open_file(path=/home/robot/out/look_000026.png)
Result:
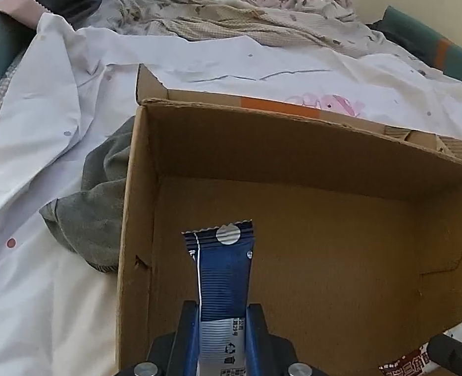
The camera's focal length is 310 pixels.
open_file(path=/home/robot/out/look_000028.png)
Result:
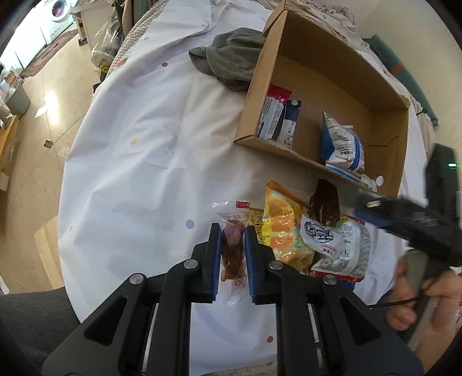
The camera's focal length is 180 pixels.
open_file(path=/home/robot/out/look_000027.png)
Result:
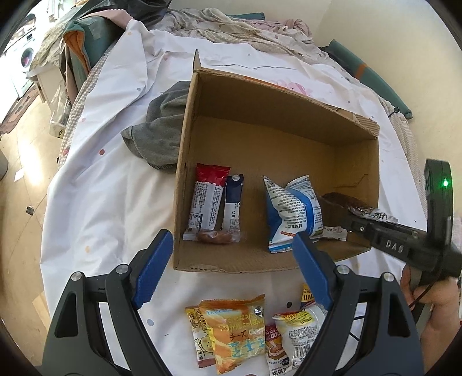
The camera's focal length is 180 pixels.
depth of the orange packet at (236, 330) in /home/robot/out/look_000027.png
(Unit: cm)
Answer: Roughly 14.5cm from the viewpoint.
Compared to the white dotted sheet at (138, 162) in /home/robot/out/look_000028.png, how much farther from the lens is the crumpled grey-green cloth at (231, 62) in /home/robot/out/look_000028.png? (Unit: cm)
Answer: 5.5cm more distance.
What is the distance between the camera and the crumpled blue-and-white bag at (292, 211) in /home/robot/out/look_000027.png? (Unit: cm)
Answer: Estimated at 20.3cm.
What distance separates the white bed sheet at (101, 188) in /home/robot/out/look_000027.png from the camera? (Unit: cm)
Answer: Roughly 21.5cm.
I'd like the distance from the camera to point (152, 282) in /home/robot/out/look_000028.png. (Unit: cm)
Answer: Depth: 6.6cm.
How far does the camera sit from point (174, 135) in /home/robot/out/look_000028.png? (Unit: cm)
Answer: 22.0cm, roughly.
